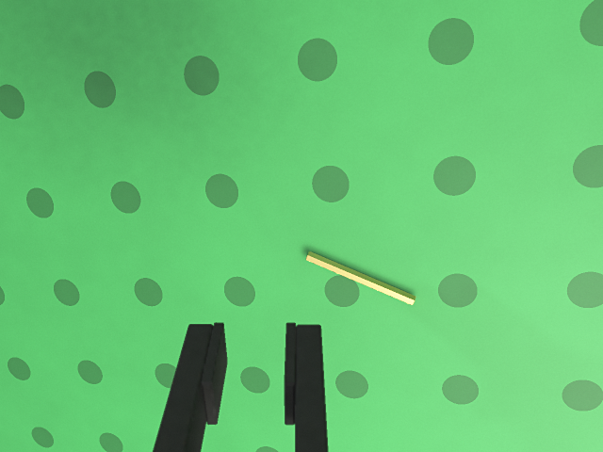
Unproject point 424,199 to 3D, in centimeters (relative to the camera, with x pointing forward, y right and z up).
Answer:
(19.3, 5.0, 1.1)

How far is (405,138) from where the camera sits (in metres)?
0.19

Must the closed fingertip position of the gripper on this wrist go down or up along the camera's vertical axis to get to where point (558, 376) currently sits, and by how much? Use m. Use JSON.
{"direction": "down", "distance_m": 0.035}

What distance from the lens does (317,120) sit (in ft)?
0.63

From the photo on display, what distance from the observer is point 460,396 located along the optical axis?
0.22 metres

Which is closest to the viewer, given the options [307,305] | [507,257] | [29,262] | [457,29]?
[457,29]

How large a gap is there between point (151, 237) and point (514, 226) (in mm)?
162

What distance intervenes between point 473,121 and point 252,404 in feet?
0.57

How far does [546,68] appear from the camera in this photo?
0.550 feet

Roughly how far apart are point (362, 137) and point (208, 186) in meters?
0.07

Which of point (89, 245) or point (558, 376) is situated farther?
point (89, 245)

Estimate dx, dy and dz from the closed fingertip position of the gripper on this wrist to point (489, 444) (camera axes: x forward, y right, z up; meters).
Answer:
(0.104, 0.098, -0.073)

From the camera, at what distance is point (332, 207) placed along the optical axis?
0.20 meters

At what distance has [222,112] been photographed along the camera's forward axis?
20.1 cm

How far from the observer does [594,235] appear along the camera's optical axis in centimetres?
18.2

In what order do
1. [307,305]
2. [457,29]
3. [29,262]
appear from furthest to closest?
1. [29,262]
2. [307,305]
3. [457,29]

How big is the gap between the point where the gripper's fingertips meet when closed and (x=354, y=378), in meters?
0.12

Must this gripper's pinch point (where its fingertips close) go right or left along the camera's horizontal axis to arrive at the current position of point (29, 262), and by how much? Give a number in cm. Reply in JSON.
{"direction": "left", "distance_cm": 13.3}

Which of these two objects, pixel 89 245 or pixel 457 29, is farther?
pixel 89 245

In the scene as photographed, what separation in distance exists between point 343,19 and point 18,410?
0.29 metres

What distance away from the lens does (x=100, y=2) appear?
0.20m

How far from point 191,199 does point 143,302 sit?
0.214ft

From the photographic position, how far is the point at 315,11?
180 millimetres

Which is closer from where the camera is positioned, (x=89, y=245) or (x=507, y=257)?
(x=507, y=257)

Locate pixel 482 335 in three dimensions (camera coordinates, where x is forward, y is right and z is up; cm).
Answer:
(20.5, 7.8, -4.7)

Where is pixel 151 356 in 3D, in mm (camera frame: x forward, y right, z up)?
(254, -80, -69)

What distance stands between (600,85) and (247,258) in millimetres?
154
